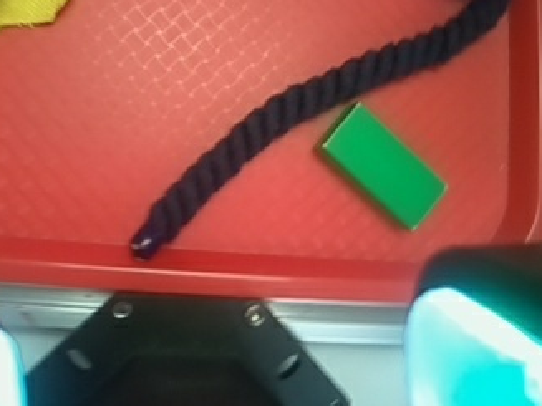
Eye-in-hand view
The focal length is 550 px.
(1) Tell me how long the green block @ 382,168 is, end to end. Measure in mm. Tell me briefly.
Solution: 63 millimetres, roughly.
(2) Does the green block @ 382,168 stretch wider than 80 millimetres?
Solution: Nope
(3) Quick one: depth of the green block @ 382,168 in mm? Tell me briefly.
Solution: About 264 millimetres.
